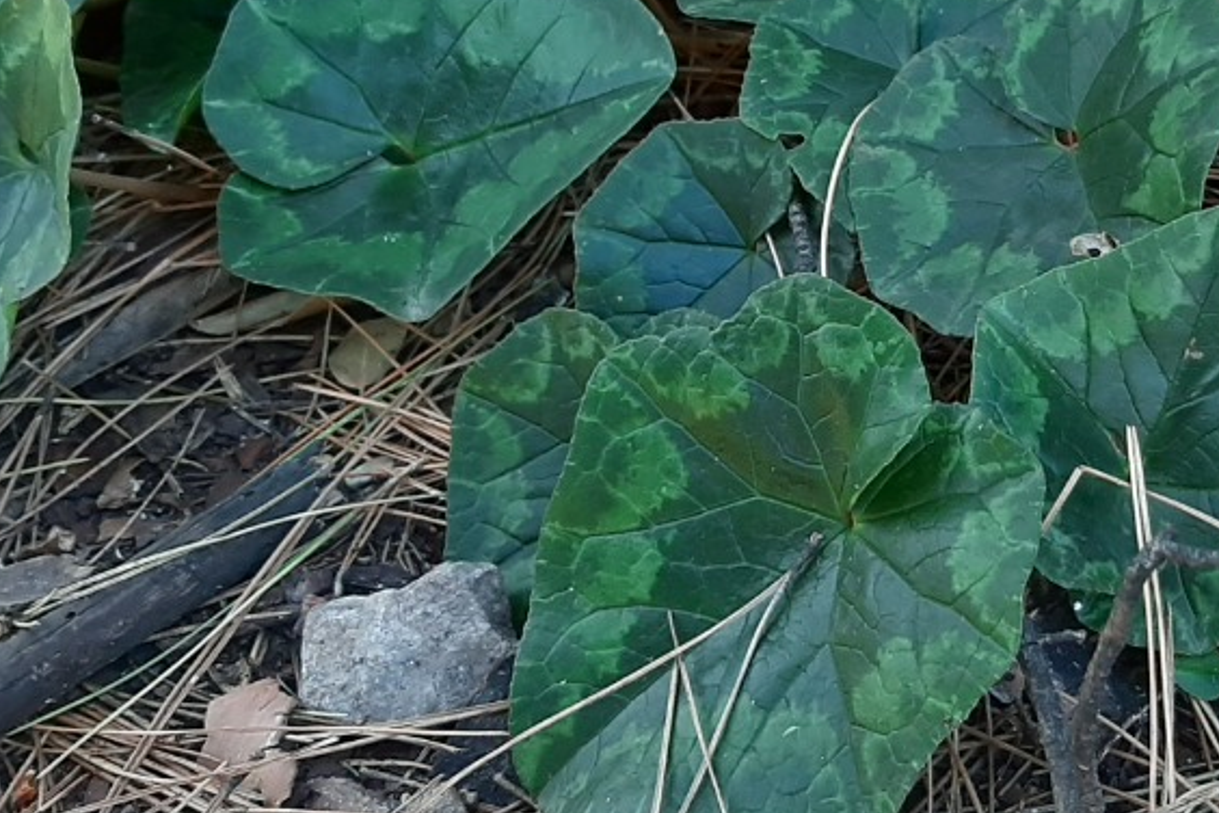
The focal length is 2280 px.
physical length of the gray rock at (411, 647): 0.041m
